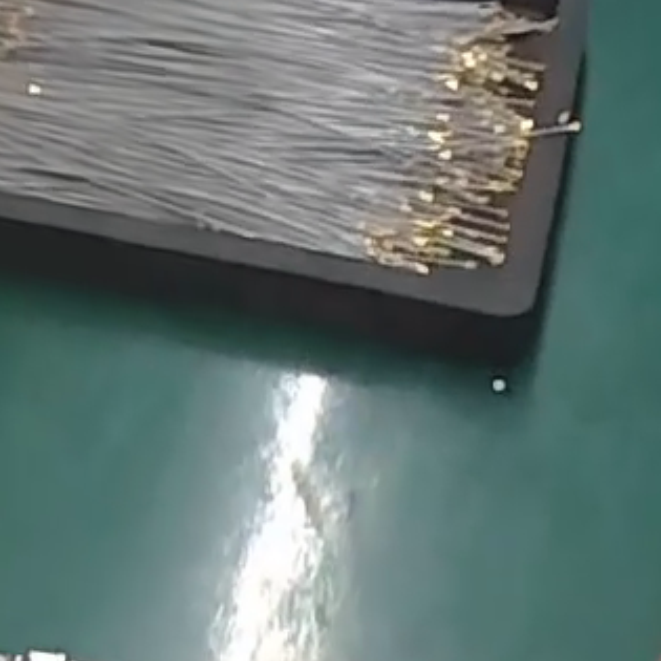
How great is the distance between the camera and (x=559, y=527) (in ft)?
0.98

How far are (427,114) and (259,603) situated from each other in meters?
0.16

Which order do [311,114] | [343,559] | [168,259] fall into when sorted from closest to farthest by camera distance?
[343,559] < [168,259] < [311,114]

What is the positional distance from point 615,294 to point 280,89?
4.59 inches

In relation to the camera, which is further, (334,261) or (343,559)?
(334,261)

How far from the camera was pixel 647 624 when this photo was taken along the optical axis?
0.28 m

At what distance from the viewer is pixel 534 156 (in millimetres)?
362

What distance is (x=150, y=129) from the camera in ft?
1.18

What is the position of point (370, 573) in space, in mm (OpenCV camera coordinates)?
(9, 58, 290)

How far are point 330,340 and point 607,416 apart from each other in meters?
0.08

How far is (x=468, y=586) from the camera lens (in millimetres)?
287

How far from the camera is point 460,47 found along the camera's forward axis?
0.39 m

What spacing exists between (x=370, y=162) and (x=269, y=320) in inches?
2.26

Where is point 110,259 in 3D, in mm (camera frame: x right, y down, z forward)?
(-60, -19, 335)

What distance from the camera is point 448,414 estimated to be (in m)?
0.32

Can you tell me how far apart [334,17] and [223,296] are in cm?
11.6

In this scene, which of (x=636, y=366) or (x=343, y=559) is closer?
(x=343, y=559)

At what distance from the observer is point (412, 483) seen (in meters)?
0.31

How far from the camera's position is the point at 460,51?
1.288 feet

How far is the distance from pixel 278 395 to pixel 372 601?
0.07 m

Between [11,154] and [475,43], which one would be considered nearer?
[11,154]

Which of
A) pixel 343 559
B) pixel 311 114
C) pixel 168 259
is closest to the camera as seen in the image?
pixel 343 559

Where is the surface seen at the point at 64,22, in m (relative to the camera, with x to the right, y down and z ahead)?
(-0.083, -0.096, 0.387)
